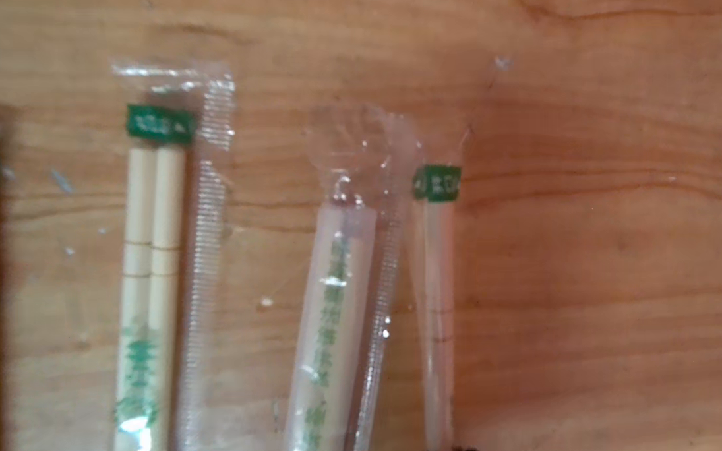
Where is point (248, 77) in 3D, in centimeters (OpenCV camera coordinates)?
(-2.2, -2.9, 9.8)

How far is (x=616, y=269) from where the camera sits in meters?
0.10

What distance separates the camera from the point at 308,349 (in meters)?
0.10

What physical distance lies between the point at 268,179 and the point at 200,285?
2.6 cm

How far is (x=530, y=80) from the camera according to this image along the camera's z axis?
0.314ft

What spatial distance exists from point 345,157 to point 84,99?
0.05 meters

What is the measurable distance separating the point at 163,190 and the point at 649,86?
0.11m

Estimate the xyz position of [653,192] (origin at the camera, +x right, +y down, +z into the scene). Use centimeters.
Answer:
(7.1, -0.7, 9.7)

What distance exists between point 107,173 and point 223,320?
0.118 ft

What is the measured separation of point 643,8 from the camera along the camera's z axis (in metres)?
0.09

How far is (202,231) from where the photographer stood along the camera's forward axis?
102 millimetres

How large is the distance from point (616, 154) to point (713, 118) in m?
0.03

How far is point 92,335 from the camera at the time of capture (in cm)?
10.5

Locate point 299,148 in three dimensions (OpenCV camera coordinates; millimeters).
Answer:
(-12, -15, 99)

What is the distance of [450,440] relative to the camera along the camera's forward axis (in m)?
0.10

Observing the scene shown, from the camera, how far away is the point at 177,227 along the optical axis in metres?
0.10

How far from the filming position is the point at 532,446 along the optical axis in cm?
10.4

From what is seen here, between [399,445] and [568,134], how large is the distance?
3.10 inches
